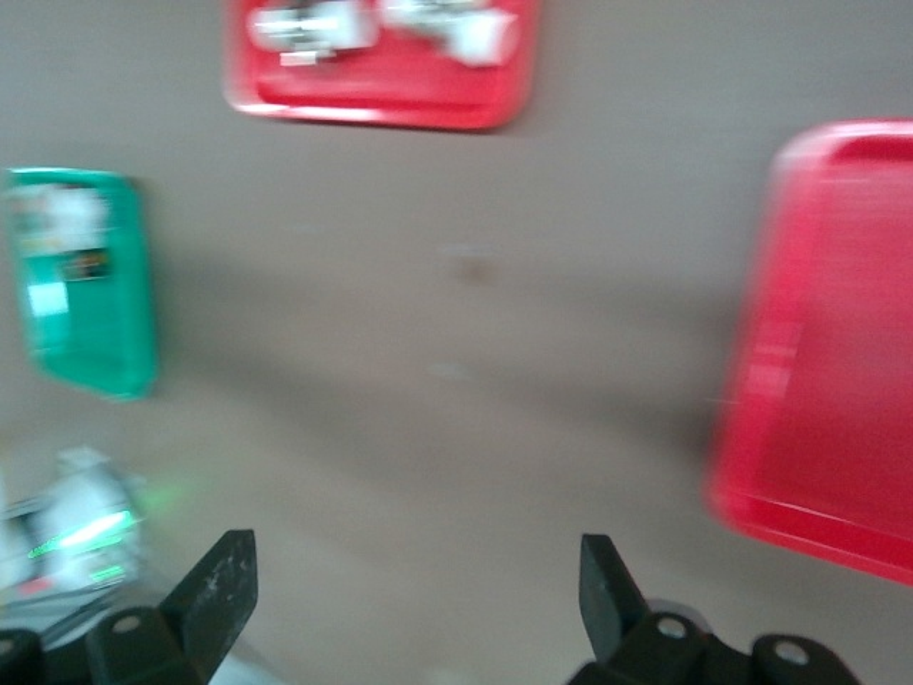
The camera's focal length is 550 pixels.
To bring the tool in line with the red tray @ 813,477, nudge it right.
In the pointing direction, the distance still to close between the jaws and the red tray @ 813,477 is 11 inches.
